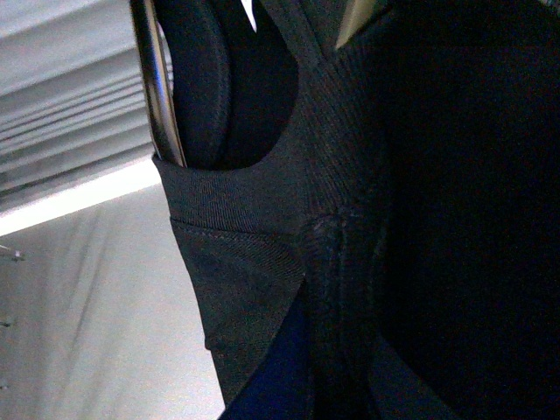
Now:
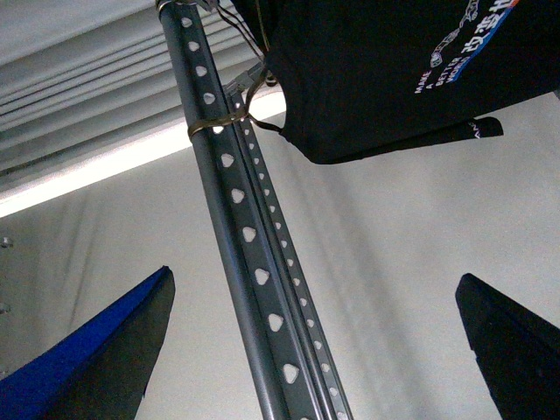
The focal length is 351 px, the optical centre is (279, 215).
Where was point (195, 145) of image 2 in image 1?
moved
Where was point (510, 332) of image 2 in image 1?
on the gripper
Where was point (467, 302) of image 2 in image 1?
on the gripper
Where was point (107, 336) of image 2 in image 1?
on the gripper
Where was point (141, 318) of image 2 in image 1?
on the gripper
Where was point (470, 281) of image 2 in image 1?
on the gripper
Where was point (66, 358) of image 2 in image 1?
on the gripper
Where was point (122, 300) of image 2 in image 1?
on the gripper
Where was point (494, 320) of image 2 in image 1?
on the gripper
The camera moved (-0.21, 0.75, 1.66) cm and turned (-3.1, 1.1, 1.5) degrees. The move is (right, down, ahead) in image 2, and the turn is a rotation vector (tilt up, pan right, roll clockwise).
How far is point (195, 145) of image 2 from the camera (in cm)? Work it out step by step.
Same point in image 1: it moved, so can't triangulate
Depth ≈ 45.1 cm
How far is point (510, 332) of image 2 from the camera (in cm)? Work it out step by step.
Same point in image 1: it moves with the camera, so can't triangulate
Depth ≈ 8.0 cm
